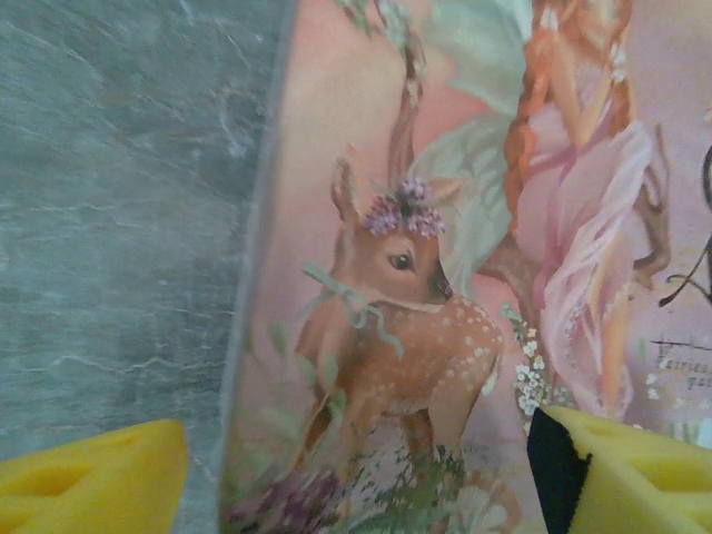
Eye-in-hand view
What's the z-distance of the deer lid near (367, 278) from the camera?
~8.9 cm
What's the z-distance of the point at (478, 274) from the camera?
~9.9 cm
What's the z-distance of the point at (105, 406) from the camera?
~15.1 cm
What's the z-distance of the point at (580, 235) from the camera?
~11.0 cm
